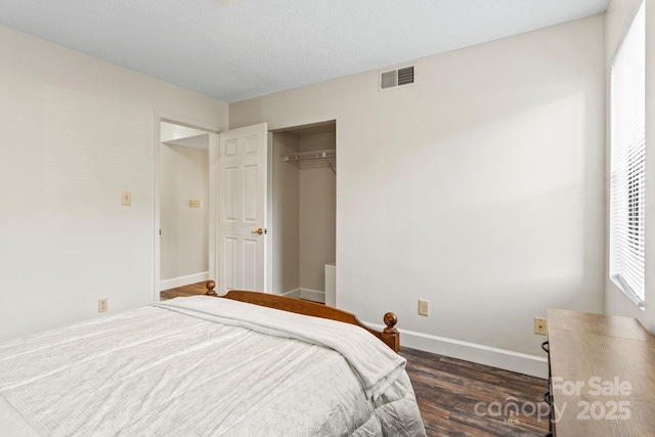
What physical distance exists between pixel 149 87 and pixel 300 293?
2.86 meters

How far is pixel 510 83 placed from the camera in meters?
2.50

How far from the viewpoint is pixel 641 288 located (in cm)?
154

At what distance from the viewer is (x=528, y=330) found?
2.46 m

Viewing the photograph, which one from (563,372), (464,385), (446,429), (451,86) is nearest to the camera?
(563,372)

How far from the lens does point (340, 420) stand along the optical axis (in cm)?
110

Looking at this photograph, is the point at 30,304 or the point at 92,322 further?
the point at 30,304

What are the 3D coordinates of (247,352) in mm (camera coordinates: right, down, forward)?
(-313, 523, 1346)

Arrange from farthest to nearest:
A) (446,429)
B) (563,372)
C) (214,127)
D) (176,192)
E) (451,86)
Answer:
(176,192) > (214,127) > (451,86) > (446,429) > (563,372)

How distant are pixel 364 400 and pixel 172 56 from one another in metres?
2.90

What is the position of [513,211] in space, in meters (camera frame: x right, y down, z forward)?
(1.34, -0.05, 2.50)

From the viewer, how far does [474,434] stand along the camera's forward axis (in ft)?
5.88

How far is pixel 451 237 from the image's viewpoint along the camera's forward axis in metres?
2.74

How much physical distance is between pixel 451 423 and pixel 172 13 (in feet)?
9.71

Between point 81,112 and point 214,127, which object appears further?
point 214,127

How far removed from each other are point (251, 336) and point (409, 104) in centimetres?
228

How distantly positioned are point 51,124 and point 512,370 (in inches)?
154

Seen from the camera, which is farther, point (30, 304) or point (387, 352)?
point (30, 304)

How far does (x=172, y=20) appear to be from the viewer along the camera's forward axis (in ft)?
7.50

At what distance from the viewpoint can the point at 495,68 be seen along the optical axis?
2.56m

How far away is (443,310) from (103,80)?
3.44m

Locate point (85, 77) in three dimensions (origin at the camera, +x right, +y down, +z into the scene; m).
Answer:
(-1.99, -1.16, 2.84)

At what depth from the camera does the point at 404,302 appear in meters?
2.96
